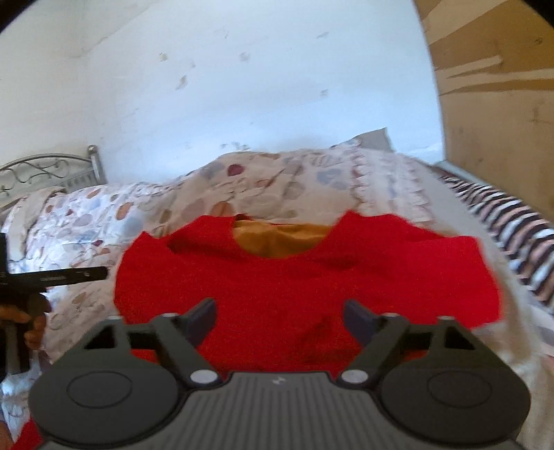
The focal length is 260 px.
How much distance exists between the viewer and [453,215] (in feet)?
1.098

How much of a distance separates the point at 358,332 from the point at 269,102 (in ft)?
4.337

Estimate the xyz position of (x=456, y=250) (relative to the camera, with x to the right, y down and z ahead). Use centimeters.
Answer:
(17.9, 0.9, 21.7)

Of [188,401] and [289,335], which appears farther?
[289,335]

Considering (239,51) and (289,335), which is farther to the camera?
(239,51)

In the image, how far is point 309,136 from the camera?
1234 millimetres

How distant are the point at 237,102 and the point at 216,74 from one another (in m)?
0.214

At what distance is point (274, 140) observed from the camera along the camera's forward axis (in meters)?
1.280

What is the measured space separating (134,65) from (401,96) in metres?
1.620

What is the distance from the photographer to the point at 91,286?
1.259 feet

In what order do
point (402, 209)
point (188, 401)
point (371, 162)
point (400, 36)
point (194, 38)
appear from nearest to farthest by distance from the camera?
1. point (188, 401)
2. point (402, 209)
3. point (371, 162)
4. point (400, 36)
5. point (194, 38)

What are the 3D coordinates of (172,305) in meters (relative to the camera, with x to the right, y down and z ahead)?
(-0.110, 0.065, 0.239)

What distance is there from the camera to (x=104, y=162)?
60.85 inches

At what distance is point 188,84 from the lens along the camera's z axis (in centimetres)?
120.9

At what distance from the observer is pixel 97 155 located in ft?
4.969

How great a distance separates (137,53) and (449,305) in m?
1.917

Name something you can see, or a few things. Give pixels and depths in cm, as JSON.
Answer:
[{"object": "red garment", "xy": [304, 277], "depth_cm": 26.8}]

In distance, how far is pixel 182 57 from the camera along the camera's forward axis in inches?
44.49
